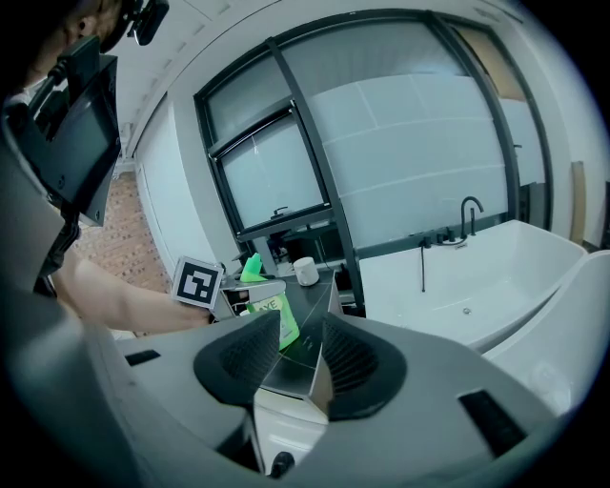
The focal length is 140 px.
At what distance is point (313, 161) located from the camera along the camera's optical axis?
90.5cm

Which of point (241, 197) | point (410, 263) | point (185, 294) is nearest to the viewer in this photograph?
point (185, 294)

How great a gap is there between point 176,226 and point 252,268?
53.79 inches

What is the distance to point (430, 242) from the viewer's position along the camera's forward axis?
2.538ft

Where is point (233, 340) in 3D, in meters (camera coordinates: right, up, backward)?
(-0.038, -0.053, -0.063)

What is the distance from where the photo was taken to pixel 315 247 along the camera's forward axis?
1.265 meters

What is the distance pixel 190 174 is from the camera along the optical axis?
0.903 m

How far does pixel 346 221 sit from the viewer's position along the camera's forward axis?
39.20 inches

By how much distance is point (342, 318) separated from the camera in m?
0.092

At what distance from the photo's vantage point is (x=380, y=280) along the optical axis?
776 mm

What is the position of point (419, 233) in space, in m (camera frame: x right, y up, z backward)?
(0.838, 0.055, -0.871)

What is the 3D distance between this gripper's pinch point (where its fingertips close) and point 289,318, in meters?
0.241

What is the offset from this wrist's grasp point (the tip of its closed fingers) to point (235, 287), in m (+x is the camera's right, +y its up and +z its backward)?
(-0.107, -0.024, -0.115)

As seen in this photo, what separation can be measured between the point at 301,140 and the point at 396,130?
0.663 meters

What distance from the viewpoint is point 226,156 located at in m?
1.088

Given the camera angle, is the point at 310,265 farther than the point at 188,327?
Yes

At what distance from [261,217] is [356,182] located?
0.803 metres

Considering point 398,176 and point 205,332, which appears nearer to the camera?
point 205,332

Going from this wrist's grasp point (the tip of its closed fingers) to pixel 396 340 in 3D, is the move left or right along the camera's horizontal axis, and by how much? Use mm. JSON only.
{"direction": "right", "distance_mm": 53}

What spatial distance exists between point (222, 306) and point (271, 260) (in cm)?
144.5

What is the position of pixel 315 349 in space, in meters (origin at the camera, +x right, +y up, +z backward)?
(0.025, -0.241, -0.276)

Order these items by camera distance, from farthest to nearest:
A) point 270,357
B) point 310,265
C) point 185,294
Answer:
point 310,265
point 185,294
point 270,357

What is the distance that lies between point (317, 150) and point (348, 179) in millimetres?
285

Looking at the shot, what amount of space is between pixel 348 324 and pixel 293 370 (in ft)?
0.875

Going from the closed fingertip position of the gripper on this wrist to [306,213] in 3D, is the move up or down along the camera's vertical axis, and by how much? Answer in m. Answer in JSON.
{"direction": "up", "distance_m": 0.259}

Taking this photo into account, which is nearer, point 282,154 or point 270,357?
point 270,357

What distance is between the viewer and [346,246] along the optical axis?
1.001 meters
